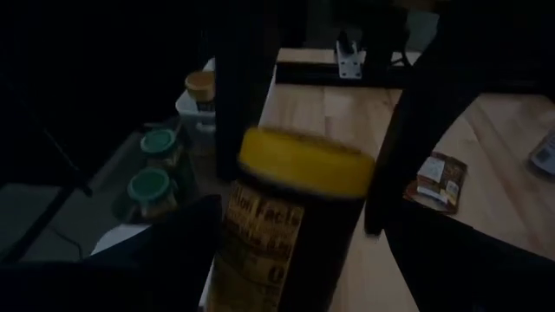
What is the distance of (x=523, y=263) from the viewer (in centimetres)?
5.7

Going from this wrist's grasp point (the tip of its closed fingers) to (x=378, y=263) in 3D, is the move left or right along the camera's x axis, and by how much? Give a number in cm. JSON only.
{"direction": "right", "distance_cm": 11.5}

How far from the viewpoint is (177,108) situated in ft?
1.50

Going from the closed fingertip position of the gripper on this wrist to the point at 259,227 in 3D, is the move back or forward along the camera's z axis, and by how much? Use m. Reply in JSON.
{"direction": "back", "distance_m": 0.025}

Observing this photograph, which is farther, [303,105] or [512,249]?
[303,105]

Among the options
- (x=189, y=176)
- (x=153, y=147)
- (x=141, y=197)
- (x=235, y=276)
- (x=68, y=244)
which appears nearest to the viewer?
(x=235, y=276)

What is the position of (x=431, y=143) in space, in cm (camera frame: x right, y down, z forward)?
(4.7, -0.5, 8.6)

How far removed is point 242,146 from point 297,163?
0.076 ft

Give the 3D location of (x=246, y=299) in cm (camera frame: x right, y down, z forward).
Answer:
(-1.0, 4.4, 8.8)

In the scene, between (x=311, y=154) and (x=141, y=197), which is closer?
(x=311, y=154)

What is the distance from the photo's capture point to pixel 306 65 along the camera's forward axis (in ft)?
2.24

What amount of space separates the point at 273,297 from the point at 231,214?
0.095 ft

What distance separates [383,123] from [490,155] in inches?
7.28

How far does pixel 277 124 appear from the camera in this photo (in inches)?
21.79

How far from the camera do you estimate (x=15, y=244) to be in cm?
135.3

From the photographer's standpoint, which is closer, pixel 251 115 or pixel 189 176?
pixel 251 115

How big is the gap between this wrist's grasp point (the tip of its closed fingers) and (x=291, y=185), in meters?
0.03

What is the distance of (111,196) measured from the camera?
1.55m

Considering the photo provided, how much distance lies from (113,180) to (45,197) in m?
0.36

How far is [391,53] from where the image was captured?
0.59 m

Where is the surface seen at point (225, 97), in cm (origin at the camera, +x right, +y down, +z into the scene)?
(-1.9, -2.2, 9.9)

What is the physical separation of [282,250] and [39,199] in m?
1.99

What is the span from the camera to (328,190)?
3.21 inches

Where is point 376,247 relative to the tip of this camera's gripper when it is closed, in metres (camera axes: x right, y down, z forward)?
(0.118, 0.097, 0.257)

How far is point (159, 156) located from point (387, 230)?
31.0 centimetres

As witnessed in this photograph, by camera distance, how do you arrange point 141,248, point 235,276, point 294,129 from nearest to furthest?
point 141,248, point 235,276, point 294,129

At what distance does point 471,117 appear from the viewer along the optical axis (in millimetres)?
551
